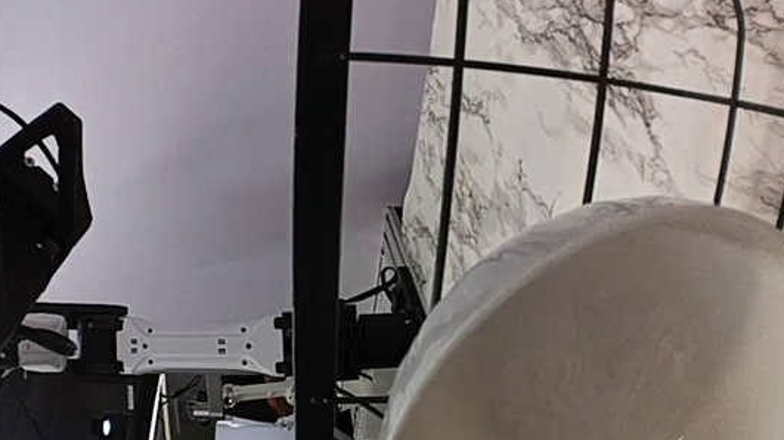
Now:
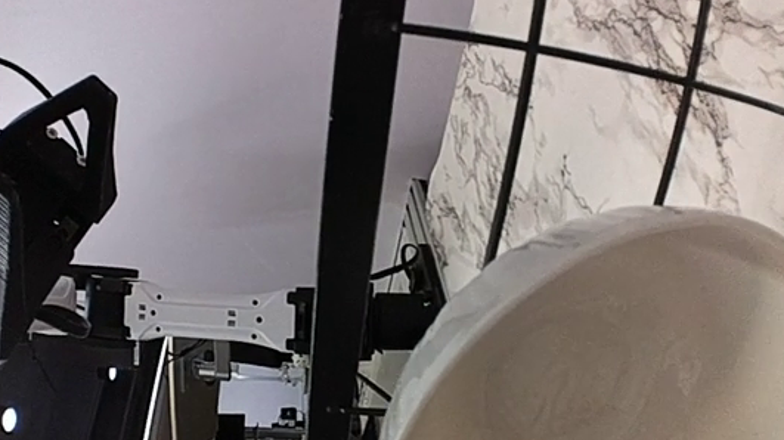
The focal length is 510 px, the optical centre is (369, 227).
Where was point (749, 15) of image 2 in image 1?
[662, 7]
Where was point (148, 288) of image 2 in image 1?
[139, 323]
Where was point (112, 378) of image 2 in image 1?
[107, 433]
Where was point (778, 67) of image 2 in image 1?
[690, 47]
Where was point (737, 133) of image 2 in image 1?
[662, 112]
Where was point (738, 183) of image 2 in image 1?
[667, 156]
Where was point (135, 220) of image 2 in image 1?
[123, 262]
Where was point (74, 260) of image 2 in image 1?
[65, 305]
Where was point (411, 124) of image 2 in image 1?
[382, 153]
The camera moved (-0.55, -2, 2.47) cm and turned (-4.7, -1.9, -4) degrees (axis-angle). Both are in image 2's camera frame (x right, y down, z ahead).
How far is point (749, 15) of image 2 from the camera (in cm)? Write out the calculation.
Same point in image 1: (662, 7)
Lens distortion: too large to triangulate
Depth by eye ≈ 14.8 cm
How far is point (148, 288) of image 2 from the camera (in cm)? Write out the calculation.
Same point in image 1: (139, 323)
Lens distortion: too large to triangulate
Depth by eye ≈ 51.1 cm
